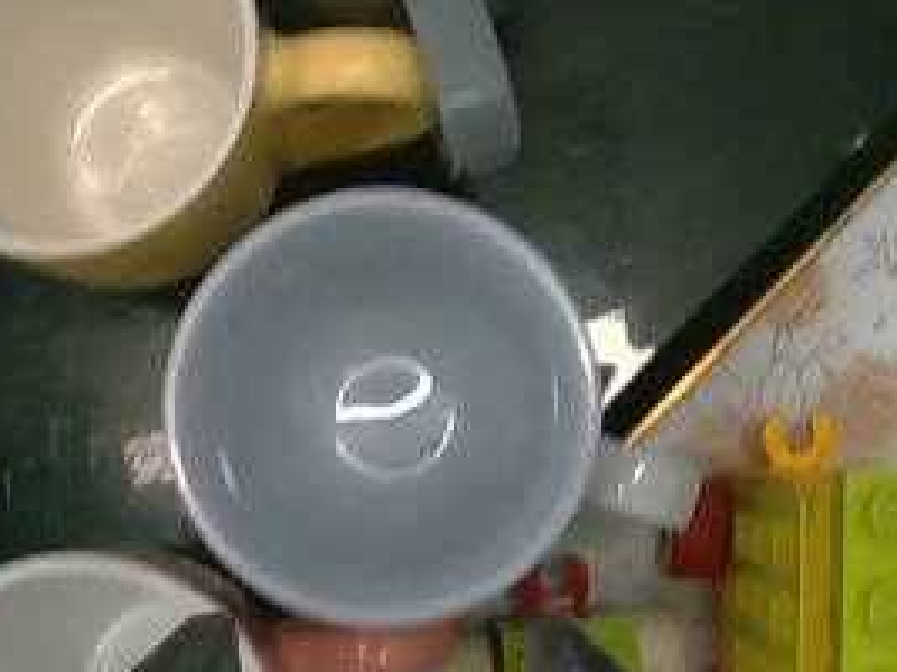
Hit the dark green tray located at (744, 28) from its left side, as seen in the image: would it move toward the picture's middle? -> no
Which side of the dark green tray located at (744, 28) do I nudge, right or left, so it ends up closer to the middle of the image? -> right
